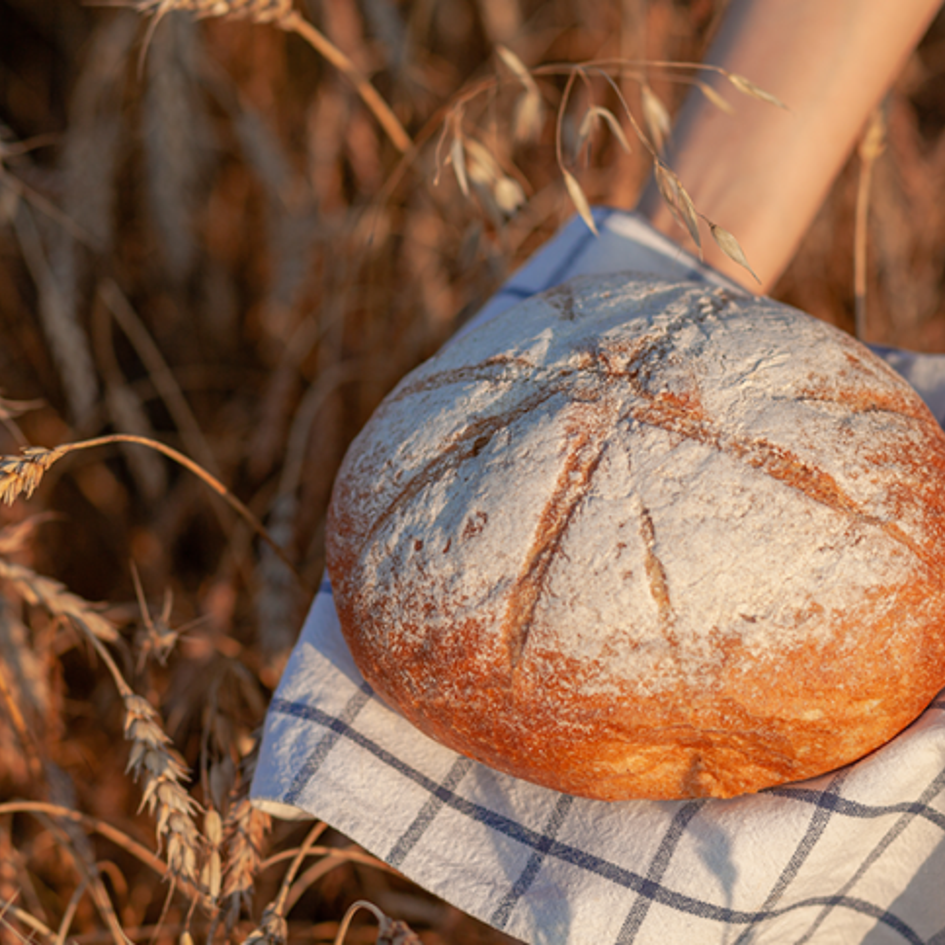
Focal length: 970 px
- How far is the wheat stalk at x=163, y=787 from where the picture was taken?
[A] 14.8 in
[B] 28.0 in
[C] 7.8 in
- A
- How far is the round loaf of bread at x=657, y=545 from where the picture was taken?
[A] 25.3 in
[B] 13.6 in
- B
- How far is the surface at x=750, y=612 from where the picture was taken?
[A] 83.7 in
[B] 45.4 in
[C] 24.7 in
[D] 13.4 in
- D
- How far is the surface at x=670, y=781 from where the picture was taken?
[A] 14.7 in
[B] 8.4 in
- A
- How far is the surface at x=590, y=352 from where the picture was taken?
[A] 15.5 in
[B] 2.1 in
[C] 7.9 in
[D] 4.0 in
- A
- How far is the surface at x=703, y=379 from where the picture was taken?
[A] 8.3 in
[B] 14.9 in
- B
